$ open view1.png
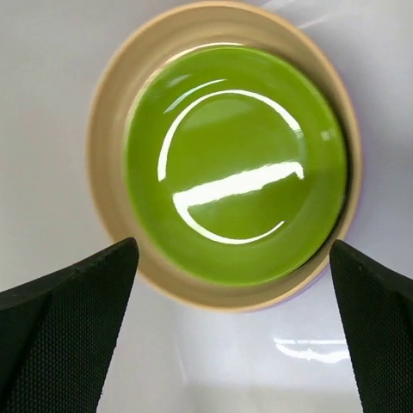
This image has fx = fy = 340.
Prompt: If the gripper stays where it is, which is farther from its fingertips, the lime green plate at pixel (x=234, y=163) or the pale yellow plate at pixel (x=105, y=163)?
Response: pale yellow plate

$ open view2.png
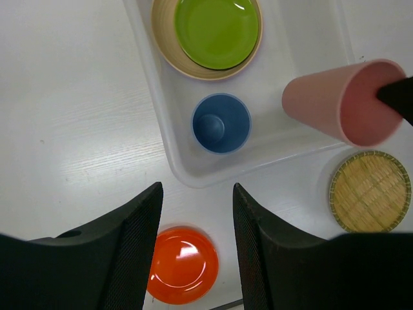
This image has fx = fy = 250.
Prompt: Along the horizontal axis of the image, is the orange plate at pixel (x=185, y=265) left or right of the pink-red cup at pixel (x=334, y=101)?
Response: left

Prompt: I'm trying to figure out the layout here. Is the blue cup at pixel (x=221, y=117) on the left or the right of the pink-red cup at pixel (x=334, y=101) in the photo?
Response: left

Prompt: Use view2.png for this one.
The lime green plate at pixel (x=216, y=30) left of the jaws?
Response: No.

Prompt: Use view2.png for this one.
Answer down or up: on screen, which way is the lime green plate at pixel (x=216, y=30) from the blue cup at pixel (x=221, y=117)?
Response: up

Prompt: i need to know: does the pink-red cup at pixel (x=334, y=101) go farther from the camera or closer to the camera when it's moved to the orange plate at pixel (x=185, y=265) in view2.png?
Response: farther

